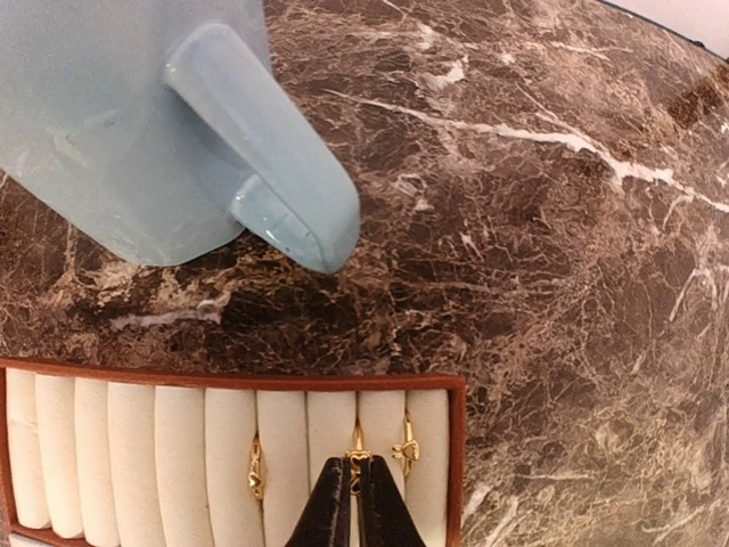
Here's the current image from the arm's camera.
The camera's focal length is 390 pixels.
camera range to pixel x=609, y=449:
13.3cm
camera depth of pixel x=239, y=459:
9.7cm
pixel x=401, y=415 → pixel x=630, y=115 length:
20.8cm
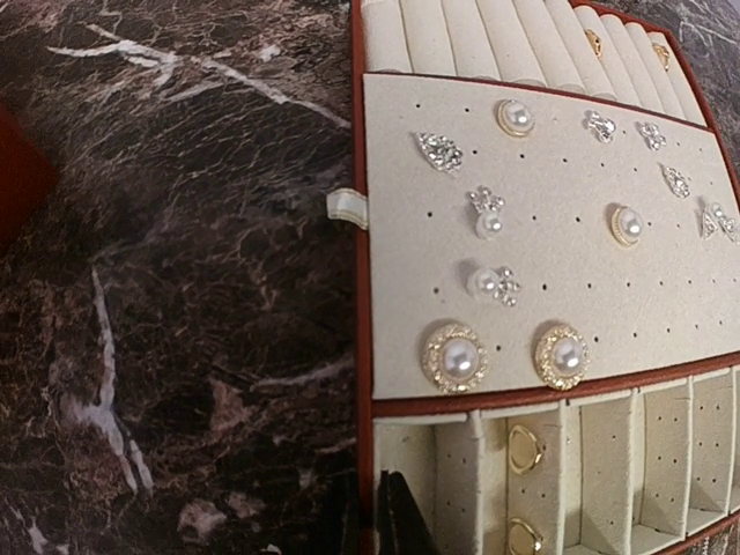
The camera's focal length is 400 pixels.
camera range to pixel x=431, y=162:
9.8cm
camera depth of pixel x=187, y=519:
9.4cm
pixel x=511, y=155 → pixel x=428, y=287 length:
4.5cm
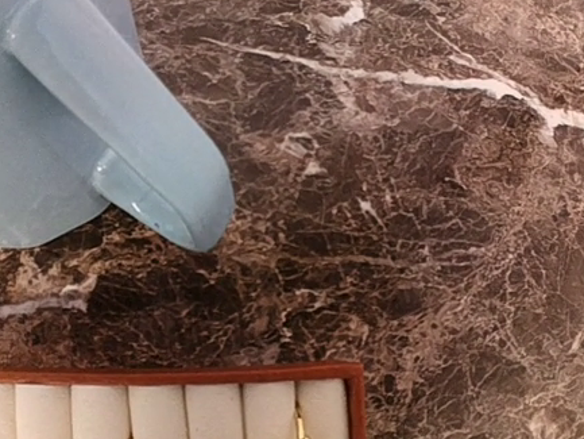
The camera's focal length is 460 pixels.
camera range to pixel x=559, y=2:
20.7cm
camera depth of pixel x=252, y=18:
16.3cm
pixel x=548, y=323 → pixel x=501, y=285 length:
2.7cm
